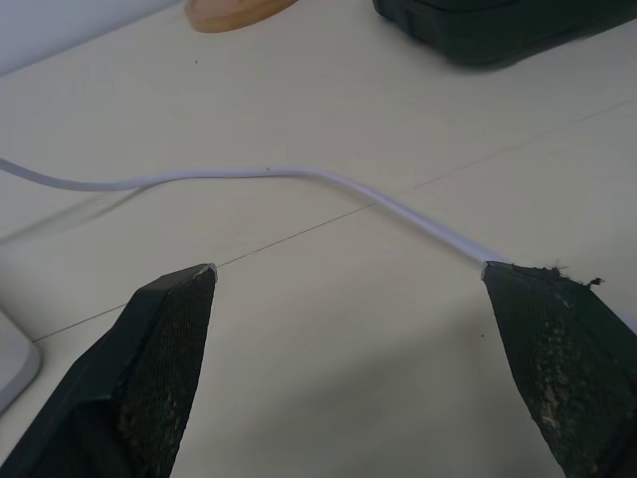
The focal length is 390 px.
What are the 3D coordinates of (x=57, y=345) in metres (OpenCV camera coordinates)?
(-0.124, 0.050, 0.183)

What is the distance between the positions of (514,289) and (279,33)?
1.074 feet

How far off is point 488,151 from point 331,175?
7.5 centimetres

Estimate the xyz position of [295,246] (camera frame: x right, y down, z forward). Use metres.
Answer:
(-0.011, 0.003, 0.181)

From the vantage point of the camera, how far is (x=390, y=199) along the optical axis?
7.06 inches

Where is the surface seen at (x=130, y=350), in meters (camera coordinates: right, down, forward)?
(-0.030, 0.017, 0.062)

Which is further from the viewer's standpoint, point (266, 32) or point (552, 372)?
point (266, 32)

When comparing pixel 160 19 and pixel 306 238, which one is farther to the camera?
pixel 160 19

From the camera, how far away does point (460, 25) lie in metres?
0.20

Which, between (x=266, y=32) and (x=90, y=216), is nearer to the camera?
(x=90, y=216)

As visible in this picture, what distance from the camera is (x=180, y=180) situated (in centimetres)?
23.3

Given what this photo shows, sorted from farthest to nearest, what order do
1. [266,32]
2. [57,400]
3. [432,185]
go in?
1. [266,32]
2. [432,185]
3. [57,400]

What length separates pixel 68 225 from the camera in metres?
0.24

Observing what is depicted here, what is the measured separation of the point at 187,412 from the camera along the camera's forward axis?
0.08 m

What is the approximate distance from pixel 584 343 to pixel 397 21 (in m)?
0.24

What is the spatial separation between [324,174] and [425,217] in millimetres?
58

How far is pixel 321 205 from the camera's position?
0.19 metres

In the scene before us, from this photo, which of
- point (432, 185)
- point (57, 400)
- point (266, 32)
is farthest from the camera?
point (266, 32)

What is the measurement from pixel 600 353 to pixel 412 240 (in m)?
0.10

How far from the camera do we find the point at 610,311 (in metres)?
0.07

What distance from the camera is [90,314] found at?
19.1cm

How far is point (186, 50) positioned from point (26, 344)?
0.30m

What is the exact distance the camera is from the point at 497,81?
0.710 ft
